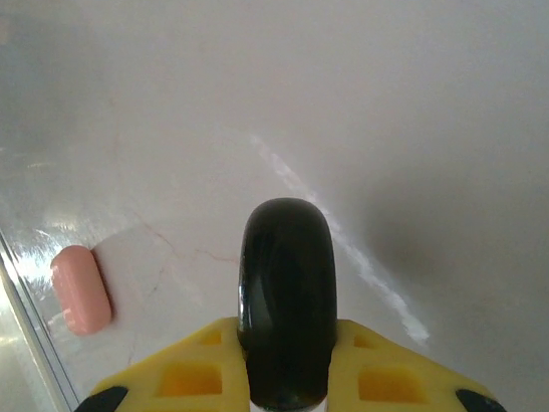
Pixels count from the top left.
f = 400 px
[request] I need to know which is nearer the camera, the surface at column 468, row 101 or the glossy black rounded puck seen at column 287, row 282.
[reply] glossy black rounded puck seen at column 287, row 282
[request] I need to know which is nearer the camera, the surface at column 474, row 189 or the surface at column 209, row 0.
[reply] surface at column 474, row 189
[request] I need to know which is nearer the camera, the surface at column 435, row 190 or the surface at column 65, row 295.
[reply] surface at column 435, row 190
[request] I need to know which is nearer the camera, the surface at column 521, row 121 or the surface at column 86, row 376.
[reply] surface at column 521, row 121
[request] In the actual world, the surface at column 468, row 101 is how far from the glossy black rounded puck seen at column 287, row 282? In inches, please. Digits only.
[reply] 2.6
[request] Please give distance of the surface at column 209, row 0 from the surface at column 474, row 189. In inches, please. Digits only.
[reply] 4.8
